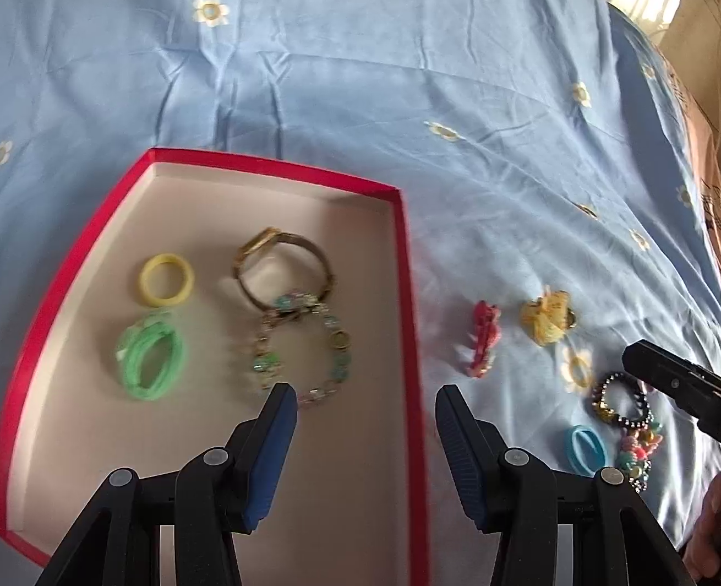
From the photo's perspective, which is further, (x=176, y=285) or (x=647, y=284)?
(x=647, y=284)

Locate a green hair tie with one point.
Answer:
[152, 356]

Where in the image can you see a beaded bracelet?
[302,354]

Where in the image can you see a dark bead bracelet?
(621,403)

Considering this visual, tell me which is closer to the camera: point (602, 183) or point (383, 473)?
point (383, 473)

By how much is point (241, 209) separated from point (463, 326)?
0.181 metres

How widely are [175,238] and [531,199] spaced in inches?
13.52

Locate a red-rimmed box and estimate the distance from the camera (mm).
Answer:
(407, 296), 202 mm

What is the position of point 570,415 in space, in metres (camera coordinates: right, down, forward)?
(0.145, 0.084, 0.191)

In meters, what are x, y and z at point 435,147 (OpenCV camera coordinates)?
(0.080, -0.159, 0.340)

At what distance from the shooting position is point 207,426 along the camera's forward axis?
0.487ft

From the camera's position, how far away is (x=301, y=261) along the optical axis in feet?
0.736

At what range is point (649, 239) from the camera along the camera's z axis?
397 millimetres

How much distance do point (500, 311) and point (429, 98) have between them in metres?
0.311

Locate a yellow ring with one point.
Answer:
(165, 280)

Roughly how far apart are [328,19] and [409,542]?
51.7 centimetres

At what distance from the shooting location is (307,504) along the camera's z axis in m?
0.138

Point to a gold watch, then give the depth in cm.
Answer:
(283, 269), 21.7 cm

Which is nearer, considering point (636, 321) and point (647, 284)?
point (636, 321)

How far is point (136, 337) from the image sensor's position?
0.149 m

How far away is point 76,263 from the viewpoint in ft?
0.504

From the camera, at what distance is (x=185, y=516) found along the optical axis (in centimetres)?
5.2

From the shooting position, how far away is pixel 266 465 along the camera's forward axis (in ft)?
0.248
